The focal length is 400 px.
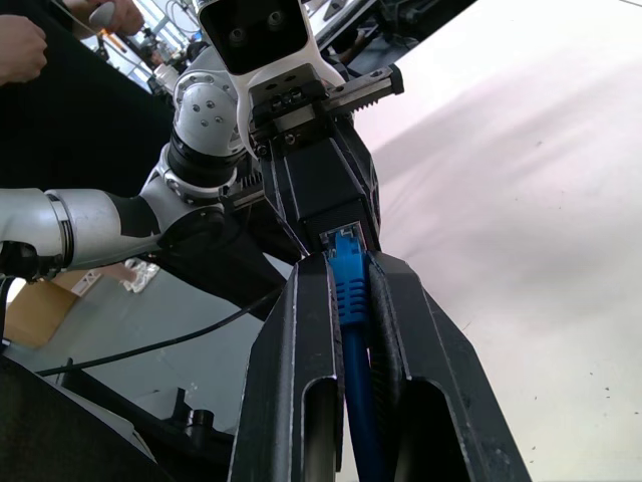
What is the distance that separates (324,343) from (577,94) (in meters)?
0.34

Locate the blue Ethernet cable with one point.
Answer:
[347,292]

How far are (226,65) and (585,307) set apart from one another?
218 millimetres

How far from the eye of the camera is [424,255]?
31.6cm

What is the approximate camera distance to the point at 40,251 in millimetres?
275

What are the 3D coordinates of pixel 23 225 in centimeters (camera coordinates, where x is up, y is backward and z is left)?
(1.0, -26.9, 20.1)

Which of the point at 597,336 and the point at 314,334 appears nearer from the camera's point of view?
the point at 314,334

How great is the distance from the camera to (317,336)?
66mm

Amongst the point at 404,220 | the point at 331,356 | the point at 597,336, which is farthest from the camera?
the point at 404,220

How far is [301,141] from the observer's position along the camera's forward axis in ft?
0.55

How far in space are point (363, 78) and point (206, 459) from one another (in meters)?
0.53

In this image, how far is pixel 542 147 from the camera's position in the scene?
30.0cm

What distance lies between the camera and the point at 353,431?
0.230 ft

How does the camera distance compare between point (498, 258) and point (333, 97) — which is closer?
point (333, 97)

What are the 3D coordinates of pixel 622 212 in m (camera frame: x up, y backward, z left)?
(0.016, -0.229, -0.179)

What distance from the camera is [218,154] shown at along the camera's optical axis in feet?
0.96

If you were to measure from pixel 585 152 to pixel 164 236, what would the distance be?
1.062 feet

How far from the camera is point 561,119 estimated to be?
302 millimetres
